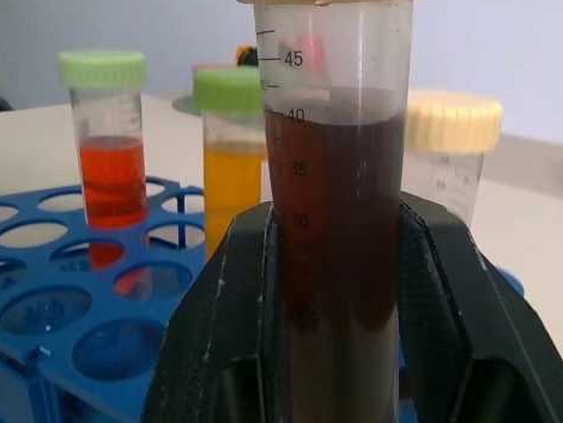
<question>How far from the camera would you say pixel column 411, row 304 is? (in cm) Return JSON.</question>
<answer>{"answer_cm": 7.8}</answer>
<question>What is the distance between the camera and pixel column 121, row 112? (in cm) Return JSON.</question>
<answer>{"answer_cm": 19.4}</answer>
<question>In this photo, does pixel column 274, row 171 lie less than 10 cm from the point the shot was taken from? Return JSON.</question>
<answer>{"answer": true}</answer>
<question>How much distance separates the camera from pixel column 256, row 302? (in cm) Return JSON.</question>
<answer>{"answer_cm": 6.5}</answer>
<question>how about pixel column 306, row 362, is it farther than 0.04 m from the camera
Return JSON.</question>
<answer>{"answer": true}</answer>
